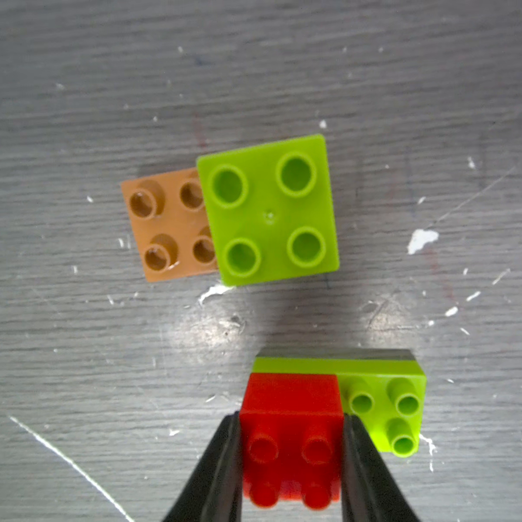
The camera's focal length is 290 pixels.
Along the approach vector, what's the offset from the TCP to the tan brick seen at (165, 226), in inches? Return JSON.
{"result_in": 0.9}
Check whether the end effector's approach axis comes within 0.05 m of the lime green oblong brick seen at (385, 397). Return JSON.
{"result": true}
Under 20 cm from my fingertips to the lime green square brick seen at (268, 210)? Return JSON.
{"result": true}
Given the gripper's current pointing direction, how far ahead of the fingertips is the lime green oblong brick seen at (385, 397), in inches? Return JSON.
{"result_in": 0.4}
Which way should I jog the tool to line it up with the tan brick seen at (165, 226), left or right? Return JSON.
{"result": "left"}
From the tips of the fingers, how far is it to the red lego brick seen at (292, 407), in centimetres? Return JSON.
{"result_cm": 1.3}
